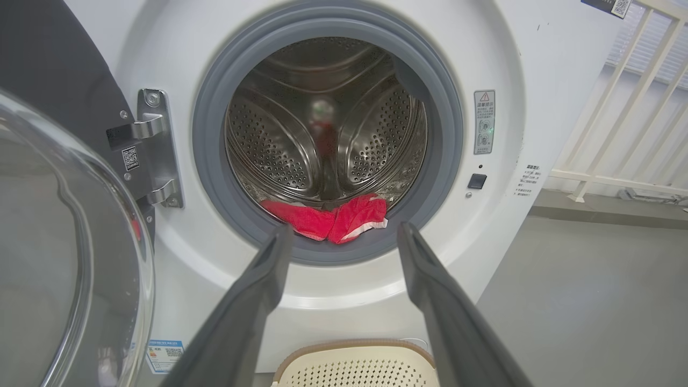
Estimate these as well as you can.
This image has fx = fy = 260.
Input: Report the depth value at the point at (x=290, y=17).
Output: approximately 25.1 cm
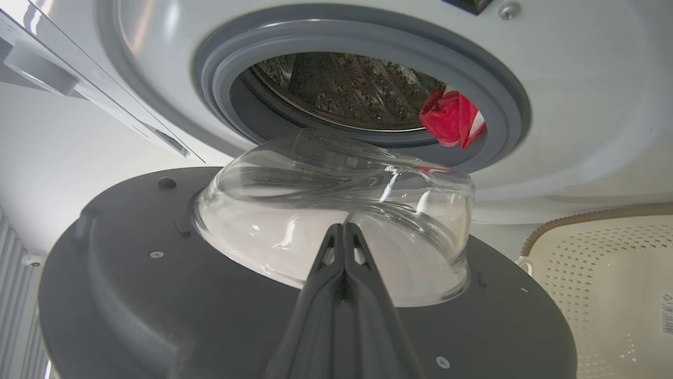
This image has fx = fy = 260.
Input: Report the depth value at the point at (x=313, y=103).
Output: approximately 41.6 cm
